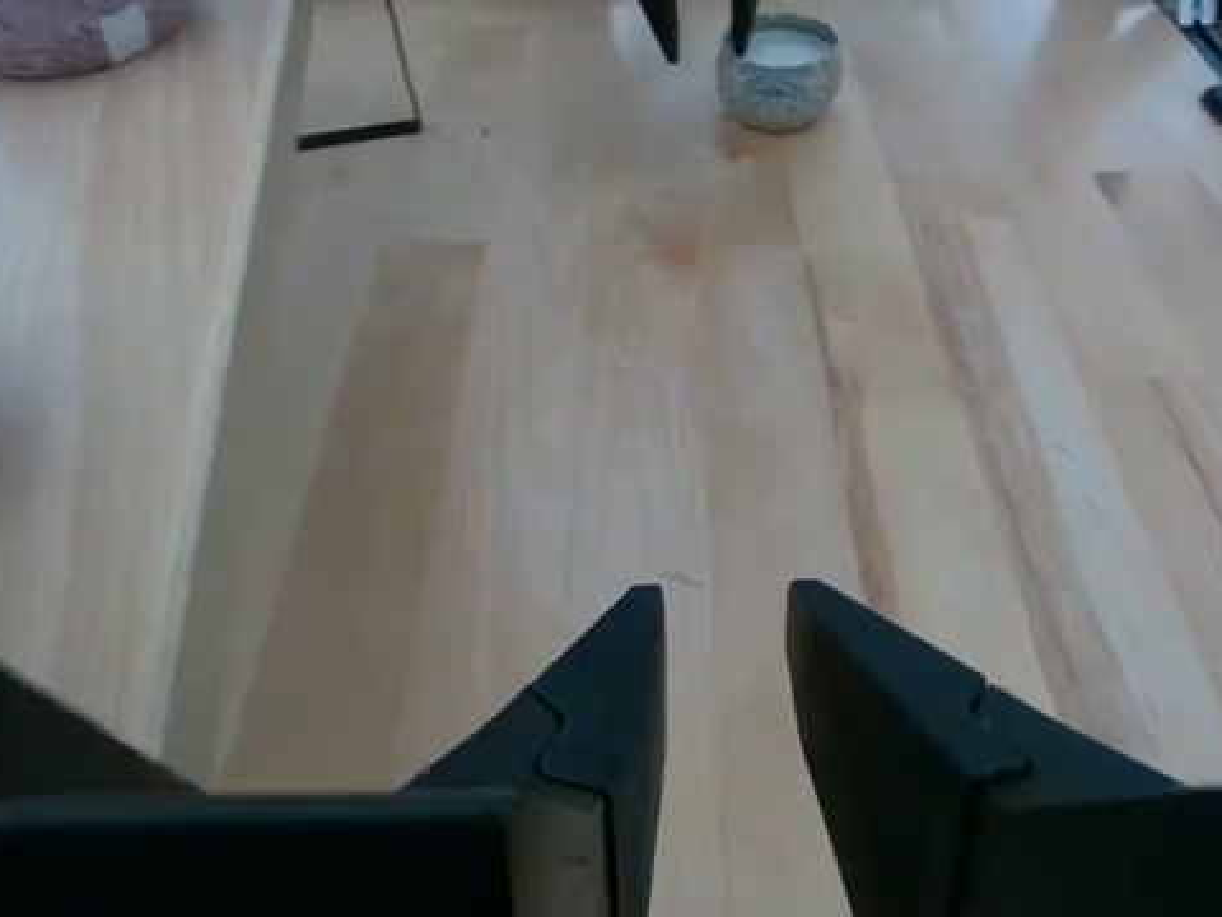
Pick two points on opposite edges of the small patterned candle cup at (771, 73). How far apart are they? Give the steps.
Physical size: about 6.2 cm
Endpoints: (716, 73), (841, 73)
Size in pixels = 841 - 716 = 125 px
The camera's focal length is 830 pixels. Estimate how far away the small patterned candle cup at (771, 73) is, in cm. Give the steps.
Depth = focal length * physical size / size in pixels = 830 * 6.2 / 125 = 41.2 cm
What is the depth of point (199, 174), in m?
0.153
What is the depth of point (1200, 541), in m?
0.261
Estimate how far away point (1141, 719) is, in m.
0.227
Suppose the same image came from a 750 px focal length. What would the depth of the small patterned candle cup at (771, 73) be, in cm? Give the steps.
Depth = focal length * physical size / size in pixels = 750 * 6.2 / 125 = 37.2 cm
